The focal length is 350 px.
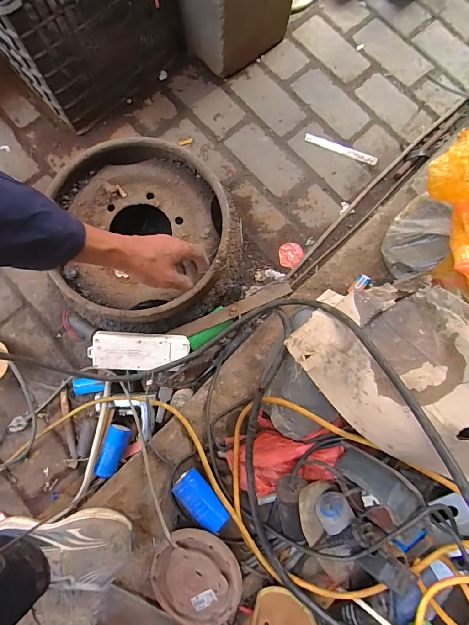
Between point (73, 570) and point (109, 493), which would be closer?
point (73, 570)

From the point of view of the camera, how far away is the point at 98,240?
1.321 ft

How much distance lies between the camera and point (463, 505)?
1.782ft

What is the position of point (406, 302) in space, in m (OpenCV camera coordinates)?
(0.267, -0.016, 0.552)

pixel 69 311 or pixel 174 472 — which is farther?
pixel 69 311

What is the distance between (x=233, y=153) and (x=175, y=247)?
0.587 metres

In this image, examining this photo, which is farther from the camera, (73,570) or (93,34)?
(93,34)

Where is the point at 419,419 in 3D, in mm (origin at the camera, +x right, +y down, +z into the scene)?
(222, 128, 425)

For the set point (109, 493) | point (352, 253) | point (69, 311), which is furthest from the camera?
point (69, 311)

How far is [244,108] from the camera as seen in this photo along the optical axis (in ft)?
3.182

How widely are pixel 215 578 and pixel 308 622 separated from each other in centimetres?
15.8

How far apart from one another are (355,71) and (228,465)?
3.609ft

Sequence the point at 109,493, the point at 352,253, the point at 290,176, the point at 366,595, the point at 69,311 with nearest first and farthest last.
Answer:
the point at 366,595 < the point at 109,493 < the point at 352,253 < the point at 69,311 < the point at 290,176

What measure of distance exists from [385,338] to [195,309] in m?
0.399

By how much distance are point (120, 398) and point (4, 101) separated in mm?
897

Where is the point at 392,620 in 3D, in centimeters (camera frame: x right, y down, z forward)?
(22.5, 43.8, 50.5)

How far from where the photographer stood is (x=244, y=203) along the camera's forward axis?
92.0 cm

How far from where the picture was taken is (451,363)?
485mm

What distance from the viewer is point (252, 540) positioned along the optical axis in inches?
22.86

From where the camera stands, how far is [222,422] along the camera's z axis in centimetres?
65.5

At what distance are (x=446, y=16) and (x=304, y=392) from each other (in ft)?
4.123

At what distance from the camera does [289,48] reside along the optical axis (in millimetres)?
1017

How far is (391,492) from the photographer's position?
45.8 cm
